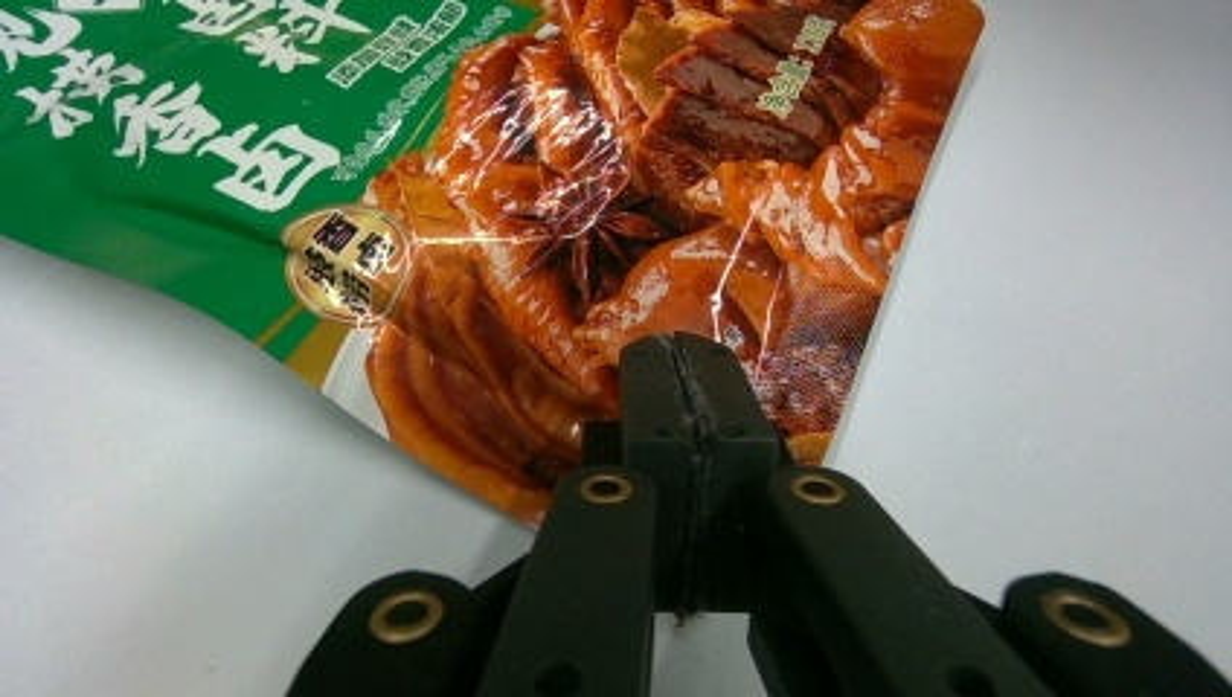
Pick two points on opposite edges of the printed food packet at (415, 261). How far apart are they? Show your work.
Real size: about 16.1 cm
Edge pixels: (85, 261), (893, 261)
Apparent size = 893 - 85 = 808 px
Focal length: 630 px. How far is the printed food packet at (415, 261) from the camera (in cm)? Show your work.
Distance = focal length * real size / apparent size = 630 * 16.1 / 808 = 12.6 cm
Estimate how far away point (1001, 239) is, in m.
0.141
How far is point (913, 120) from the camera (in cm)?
14.8
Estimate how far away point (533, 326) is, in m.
0.117
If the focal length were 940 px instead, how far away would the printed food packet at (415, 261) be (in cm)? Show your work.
Distance = focal length * real size / apparent size = 940 * 16.1 / 808 = 18.7 cm
